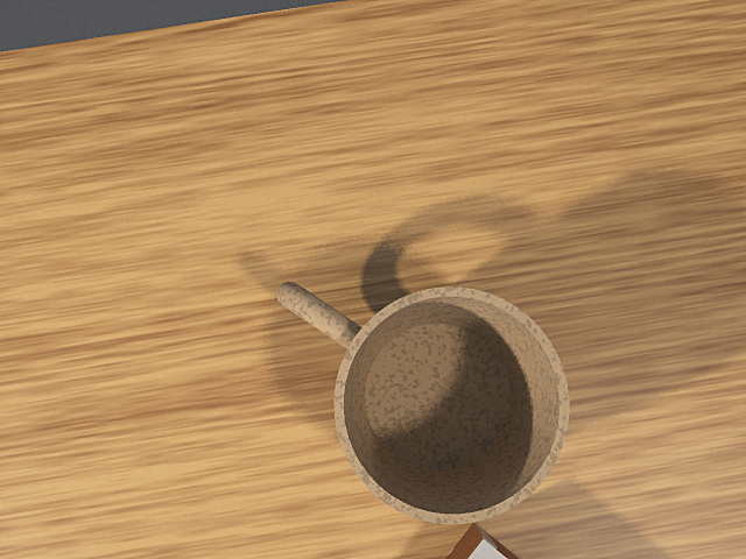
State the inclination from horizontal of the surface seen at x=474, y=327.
78°.
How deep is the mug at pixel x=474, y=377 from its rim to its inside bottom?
6.9 centimeters.
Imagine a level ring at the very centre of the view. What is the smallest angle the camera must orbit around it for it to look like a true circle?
5°.
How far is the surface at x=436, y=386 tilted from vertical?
90°.
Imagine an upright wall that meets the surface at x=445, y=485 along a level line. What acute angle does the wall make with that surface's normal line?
81°.
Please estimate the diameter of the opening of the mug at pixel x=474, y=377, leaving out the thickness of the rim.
7.8 centimeters.
